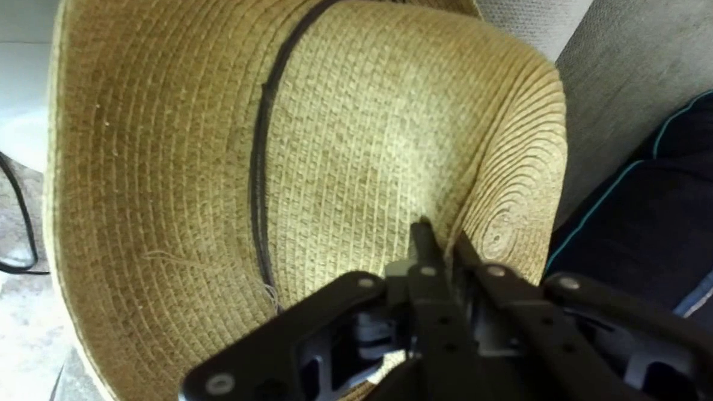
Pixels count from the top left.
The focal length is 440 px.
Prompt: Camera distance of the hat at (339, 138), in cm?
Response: The depth is 17.5 cm.

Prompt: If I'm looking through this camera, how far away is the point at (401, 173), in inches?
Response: It's about 6.6 in away.

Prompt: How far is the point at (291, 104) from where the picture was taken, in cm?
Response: Depth: 18.0 cm.

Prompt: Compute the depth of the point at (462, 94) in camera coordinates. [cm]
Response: 15.5 cm from the camera.

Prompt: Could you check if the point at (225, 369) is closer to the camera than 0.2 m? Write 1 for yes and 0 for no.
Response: 1

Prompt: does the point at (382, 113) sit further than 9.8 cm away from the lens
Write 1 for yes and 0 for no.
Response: 1

